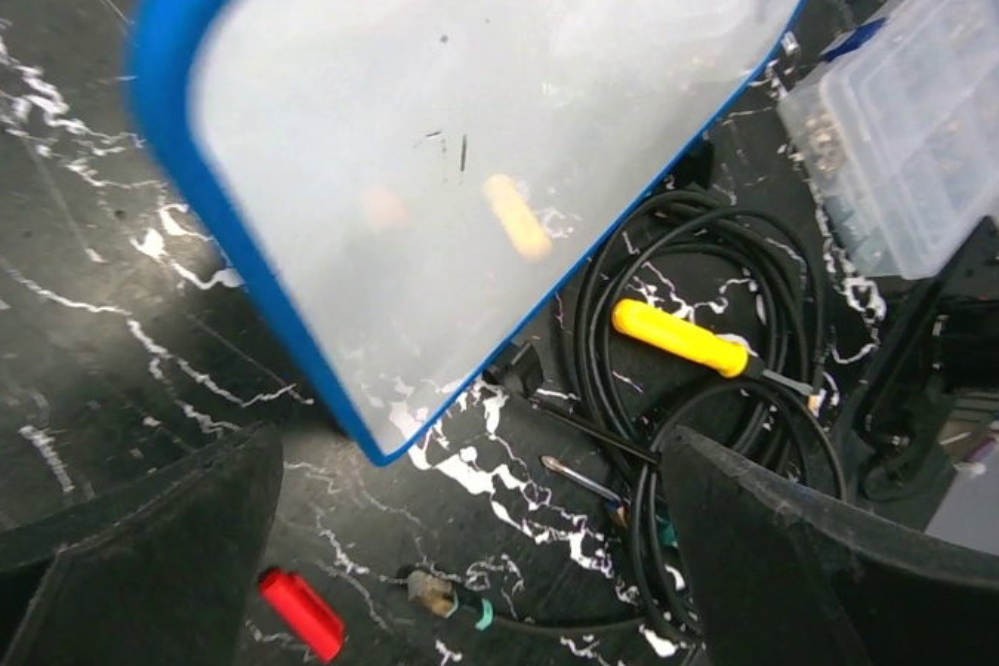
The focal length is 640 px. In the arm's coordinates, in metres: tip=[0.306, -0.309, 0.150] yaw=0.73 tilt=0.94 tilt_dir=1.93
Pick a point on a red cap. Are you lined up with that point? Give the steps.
Red cap: pixel (310, 616)
Spot straight below the gripper: (334, 391)
Offset right in the image ≈ -0.013 m
Offset up in the image ≈ -0.089 m
Image right, in the arm's axes = (cos(yaw), sin(yaw)) = (cos(0.73), sin(0.73)) = (0.745, 0.667)
Image up, in the arm's axes = (-sin(yaw), cos(yaw)) = (-0.667, 0.745)
Move = offset right × image right + offset up × image up = -0.013 × (0.745, 0.667) + (-0.089) × (-0.667, 0.745) = (0.050, -0.075) m
Target = tip + move = (0.306, -0.309) + (0.050, -0.075) = (0.356, -0.384) m
Length of the move = √(0.050² + (-0.075)²) = 0.090 m
Lined up (within 0.02 m)? 0.090 ≥ 0.02, so no
